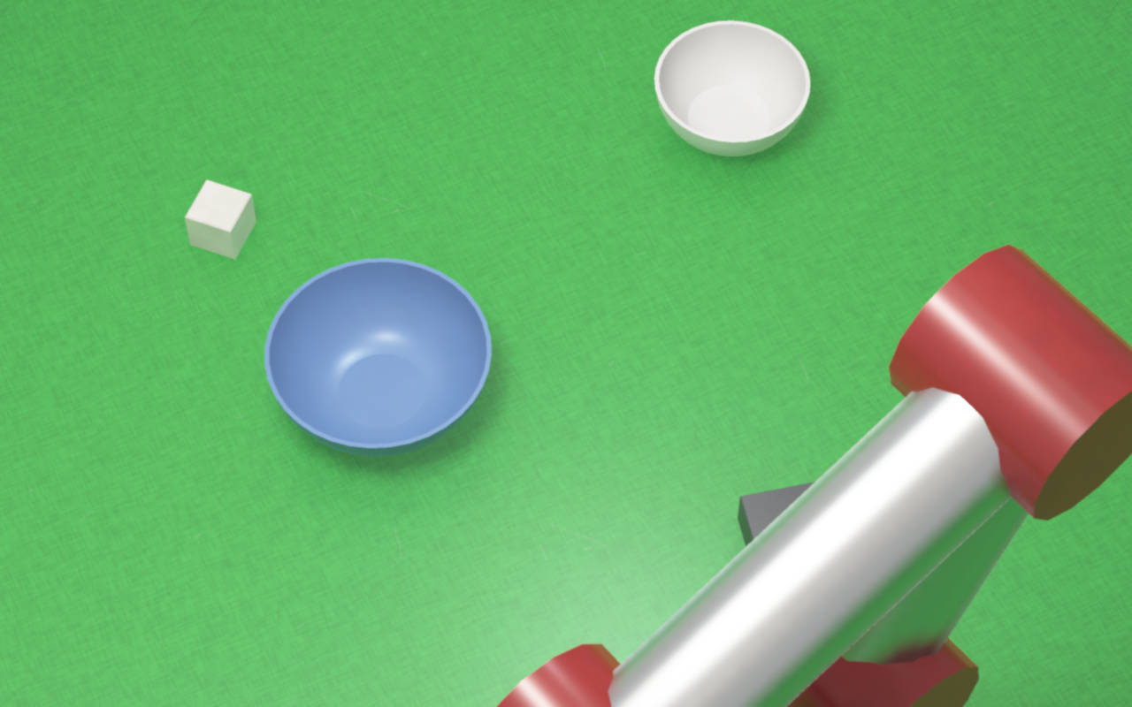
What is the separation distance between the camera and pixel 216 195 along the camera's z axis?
181.0cm

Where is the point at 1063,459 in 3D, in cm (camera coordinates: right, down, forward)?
(24.0, 5.1, 125.1)

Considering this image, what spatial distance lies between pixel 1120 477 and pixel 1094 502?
0.090 ft

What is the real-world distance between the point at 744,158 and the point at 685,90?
6.9 cm

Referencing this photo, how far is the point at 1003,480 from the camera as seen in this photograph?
128.1 cm

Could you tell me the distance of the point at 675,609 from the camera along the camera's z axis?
1.673m

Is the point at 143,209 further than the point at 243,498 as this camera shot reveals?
Yes

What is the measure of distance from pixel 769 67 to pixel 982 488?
0.674m

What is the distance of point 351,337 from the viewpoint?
1.776 meters

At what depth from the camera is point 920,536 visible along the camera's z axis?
1.279m

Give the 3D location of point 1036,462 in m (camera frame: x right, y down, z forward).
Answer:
(0.228, 0.053, 1.256)

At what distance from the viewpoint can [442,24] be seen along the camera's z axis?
6.368ft

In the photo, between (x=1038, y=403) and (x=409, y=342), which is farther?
(x=409, y=342)

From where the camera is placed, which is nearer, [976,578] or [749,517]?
[976,578]

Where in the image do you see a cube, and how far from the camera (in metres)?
[220, 219], 1.798 metres

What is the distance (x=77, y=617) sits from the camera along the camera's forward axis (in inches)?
65.70

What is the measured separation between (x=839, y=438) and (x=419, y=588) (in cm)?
30.2

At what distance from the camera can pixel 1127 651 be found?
65.26 inches
